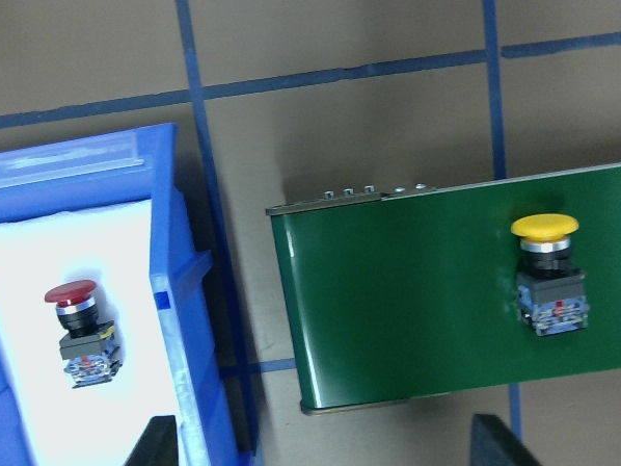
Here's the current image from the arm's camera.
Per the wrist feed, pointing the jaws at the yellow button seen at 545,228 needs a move up.
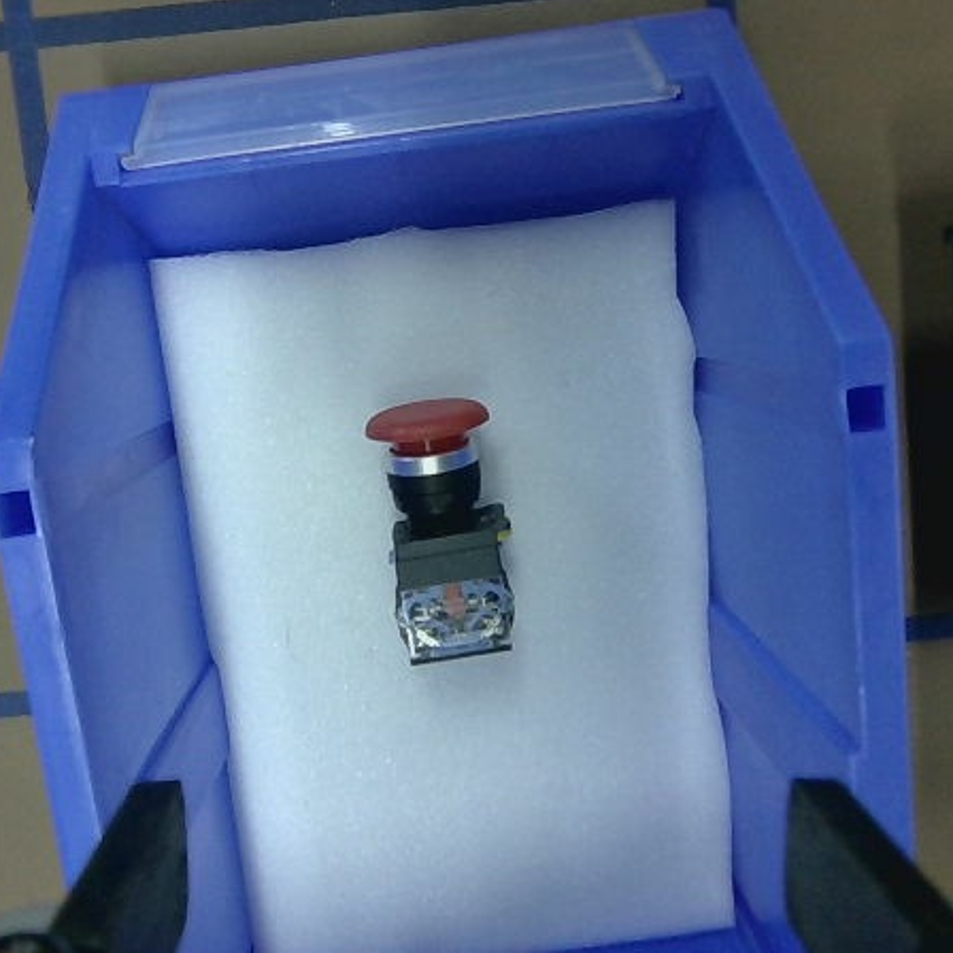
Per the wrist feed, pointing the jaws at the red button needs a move up.
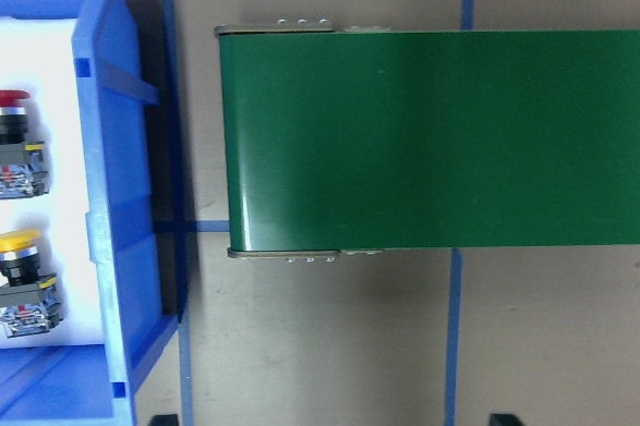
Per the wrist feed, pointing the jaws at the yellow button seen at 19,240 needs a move up.
